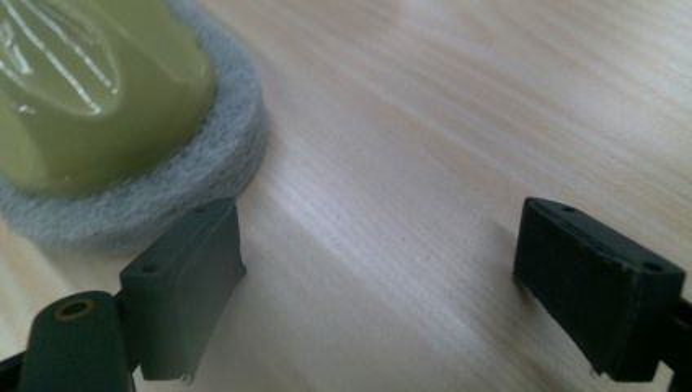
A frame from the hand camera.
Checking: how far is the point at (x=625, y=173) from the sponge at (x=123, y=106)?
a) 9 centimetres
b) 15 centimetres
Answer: b
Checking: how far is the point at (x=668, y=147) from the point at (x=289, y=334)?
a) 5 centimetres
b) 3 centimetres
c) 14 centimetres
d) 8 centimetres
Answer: c
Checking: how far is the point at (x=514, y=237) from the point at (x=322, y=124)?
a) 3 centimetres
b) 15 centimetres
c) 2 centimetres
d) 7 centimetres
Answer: d
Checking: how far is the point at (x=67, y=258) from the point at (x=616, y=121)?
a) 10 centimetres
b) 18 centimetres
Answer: b
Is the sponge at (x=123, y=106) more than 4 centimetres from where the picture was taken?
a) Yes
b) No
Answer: a
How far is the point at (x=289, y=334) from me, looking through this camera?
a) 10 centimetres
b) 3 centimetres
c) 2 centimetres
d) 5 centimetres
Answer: a
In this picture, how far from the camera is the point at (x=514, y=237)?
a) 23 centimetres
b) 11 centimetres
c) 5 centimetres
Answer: b
